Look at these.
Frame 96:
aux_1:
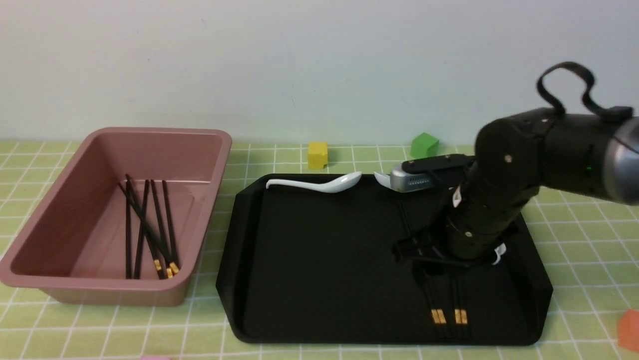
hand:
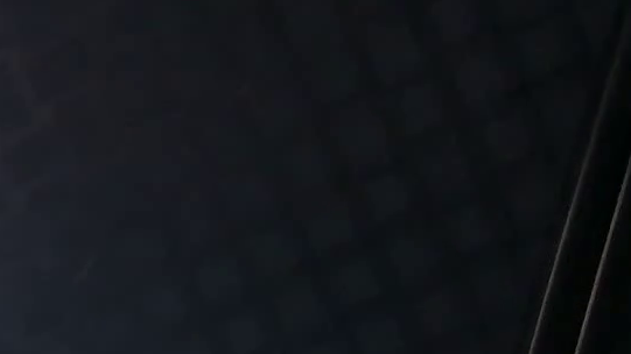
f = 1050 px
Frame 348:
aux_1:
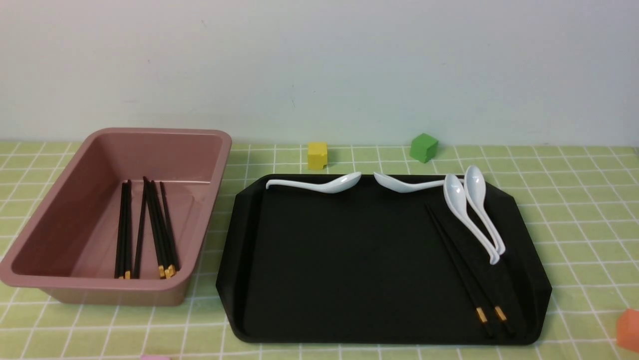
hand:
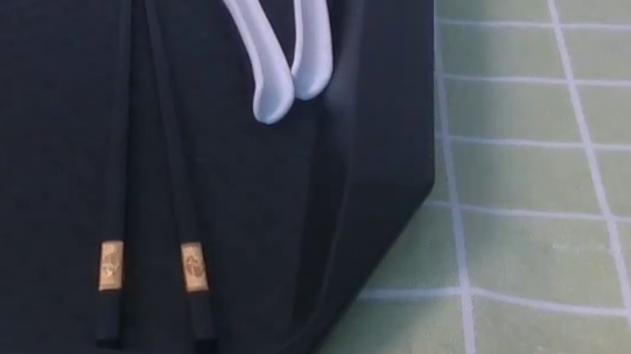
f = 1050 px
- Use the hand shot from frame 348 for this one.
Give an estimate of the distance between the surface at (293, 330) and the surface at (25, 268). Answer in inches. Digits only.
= 3.1
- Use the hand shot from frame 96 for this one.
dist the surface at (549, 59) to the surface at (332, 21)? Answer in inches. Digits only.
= 1.4
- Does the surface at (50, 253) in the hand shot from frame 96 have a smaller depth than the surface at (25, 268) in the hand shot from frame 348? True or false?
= true
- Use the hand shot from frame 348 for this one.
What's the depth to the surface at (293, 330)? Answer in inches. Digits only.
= 11.2
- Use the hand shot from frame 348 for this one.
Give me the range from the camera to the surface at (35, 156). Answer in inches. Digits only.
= 13.0
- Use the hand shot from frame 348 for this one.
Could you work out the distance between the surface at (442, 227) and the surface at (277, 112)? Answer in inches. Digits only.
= 2.6
